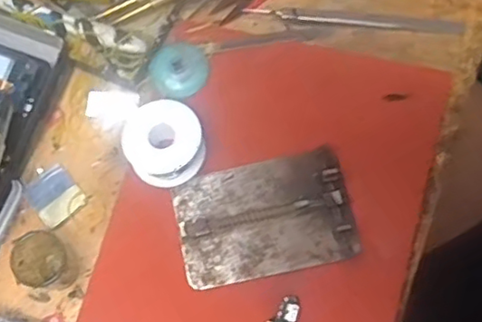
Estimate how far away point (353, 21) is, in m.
0.45
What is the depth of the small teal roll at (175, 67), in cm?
45.9
